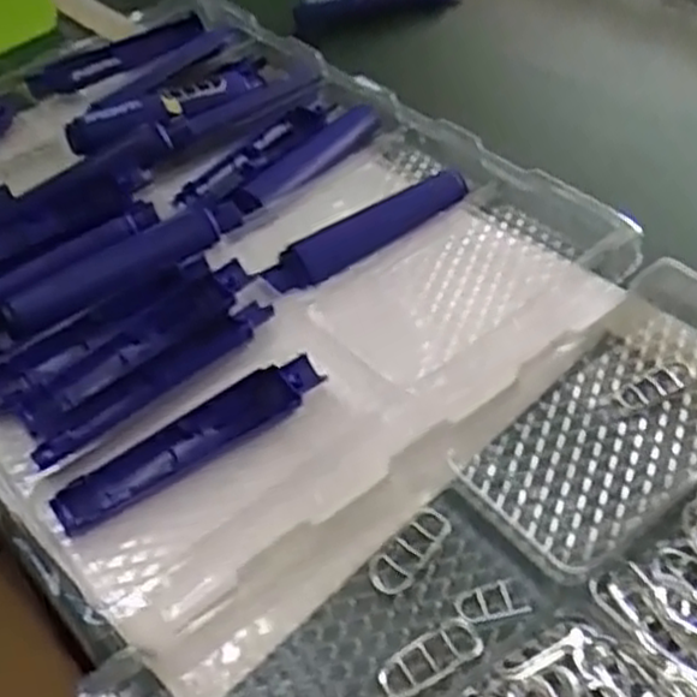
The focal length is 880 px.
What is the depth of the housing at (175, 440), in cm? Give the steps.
Edges: (56, 518), (313, 370)
Physical span ≈ 17.5 cm
Span in the image = √((313 - 56)² + (518 - 370)²) = 297 px
Depth = focal length · physical span / span in the image = 880 · 17.5 / 297 = 51.9 cm
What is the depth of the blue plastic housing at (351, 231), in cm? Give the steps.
Edges: (268, 282), (466, 182)
Physical span ≈ 16.1 cm
Span in the image = √((466 - 268)² + (282 - 182)²) = 222 px
Depth = focal length · physical span / span in the image = 880 · 16.1 / 222 = 63.8 cm
